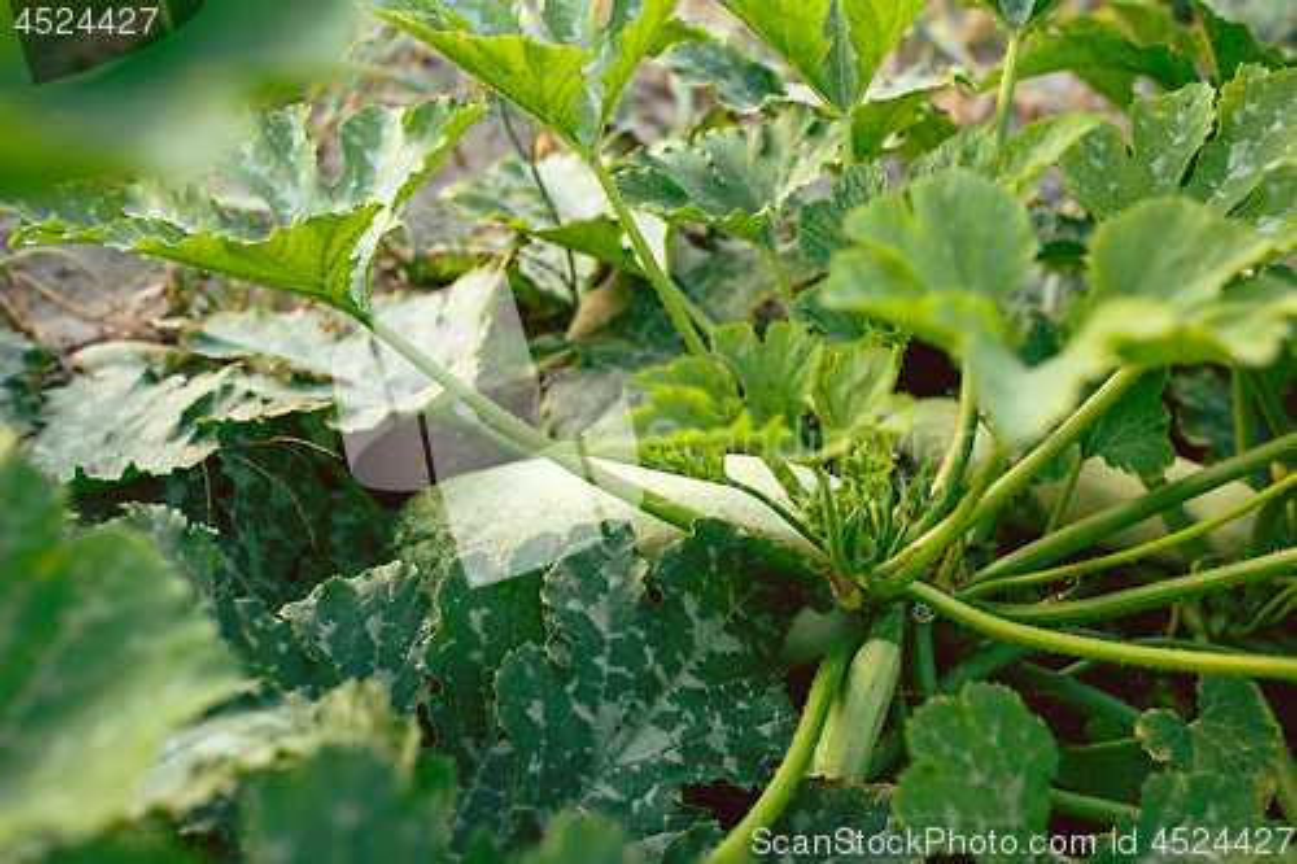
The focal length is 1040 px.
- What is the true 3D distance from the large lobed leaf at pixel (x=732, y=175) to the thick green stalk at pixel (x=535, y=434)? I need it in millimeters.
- The distance is about 258 millimeters.
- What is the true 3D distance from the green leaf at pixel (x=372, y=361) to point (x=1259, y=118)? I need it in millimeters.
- The distance is about 760 millimeters.
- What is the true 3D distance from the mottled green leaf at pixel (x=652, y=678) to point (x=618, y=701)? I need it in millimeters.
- The distance is about 29 millimeters.
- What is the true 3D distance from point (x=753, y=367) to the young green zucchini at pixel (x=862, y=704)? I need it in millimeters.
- The distance is about 292 millimeters.
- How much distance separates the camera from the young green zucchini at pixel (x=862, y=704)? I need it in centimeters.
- Estimated at 72.9 centimeters.
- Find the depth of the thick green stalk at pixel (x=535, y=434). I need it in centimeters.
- About 77.8 centimeters from the camera.
